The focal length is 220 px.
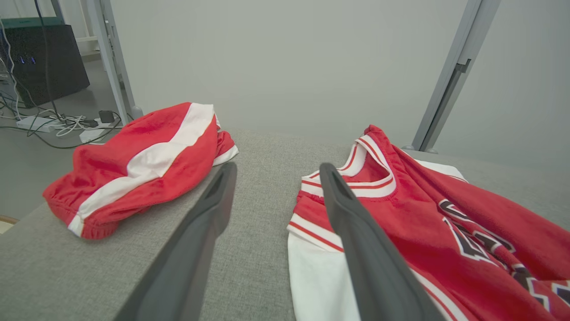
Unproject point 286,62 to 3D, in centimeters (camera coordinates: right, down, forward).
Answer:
(0.4, -26.6, 61.7)

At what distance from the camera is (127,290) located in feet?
0.538

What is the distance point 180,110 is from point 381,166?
0.950 ft

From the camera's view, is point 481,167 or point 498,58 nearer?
point 481,167

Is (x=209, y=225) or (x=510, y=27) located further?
(x=510, y=27)

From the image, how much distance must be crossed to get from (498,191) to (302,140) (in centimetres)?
29.2

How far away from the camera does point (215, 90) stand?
2.302 feet

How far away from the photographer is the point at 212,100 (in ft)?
2.358

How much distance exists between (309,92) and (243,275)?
56.1 cm

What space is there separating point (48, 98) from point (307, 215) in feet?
6.445

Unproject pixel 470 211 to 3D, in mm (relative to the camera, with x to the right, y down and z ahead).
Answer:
(187, 55, 216)

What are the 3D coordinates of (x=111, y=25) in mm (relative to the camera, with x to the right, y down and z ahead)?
(-551, -415, 660)

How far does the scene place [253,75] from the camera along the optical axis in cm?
65.4

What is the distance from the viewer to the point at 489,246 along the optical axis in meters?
0.182

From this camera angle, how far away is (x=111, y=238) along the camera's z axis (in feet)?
0.654

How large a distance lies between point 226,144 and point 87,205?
0.170 meters

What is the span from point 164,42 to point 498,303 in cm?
85.9

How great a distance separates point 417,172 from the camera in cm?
26.9

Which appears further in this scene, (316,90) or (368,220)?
(316,90)

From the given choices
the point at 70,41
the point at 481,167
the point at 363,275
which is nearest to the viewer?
the point at 363,275

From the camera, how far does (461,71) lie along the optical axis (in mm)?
549

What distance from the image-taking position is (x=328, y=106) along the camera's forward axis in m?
0.658

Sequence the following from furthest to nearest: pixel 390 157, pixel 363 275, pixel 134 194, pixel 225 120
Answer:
pixel 225 120 → pixel 390 157 → pixel 134 194 → pixel 363 275
